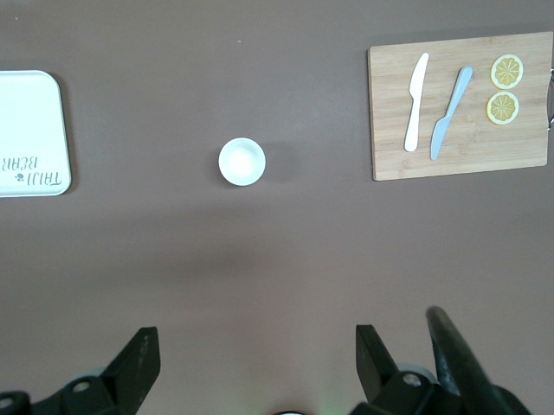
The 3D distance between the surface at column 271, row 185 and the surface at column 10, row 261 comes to 52.4cm.
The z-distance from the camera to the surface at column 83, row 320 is 66.4cm.
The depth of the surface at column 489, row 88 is 60.8cm.
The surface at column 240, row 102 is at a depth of 60.8cm.
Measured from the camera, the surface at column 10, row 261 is 64.1cm away.
